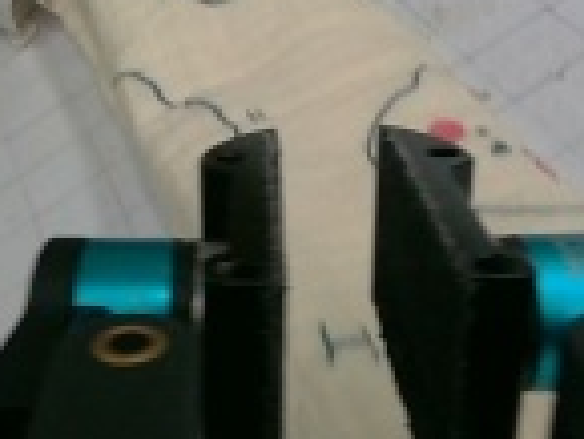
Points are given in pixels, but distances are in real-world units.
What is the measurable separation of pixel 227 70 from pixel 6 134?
0.092m

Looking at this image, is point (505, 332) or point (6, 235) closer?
point (505, 332)

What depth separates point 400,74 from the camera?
20.1 cm

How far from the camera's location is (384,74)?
202mm

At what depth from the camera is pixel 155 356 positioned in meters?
0.065

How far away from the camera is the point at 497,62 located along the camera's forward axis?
0.706 ft

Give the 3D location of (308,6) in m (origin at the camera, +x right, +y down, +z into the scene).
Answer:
(0.004, -0.055, 0.225)

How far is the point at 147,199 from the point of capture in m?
0.230

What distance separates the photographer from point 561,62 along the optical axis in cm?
20.8

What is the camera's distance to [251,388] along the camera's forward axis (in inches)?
3.02

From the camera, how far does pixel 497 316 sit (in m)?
0.073

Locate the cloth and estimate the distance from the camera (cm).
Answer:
(271,54), 21.7 cm

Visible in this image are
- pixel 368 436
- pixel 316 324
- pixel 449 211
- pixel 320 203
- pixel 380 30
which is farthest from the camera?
pixel 380 30

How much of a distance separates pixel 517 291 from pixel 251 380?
0.077 ft

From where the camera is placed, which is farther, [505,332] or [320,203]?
[320,203]

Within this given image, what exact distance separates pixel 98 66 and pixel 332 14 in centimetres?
7.8

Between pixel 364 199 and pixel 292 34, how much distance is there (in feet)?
0.188

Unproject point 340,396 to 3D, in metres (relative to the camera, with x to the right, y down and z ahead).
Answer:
(0.008, 0.029, 0.147)
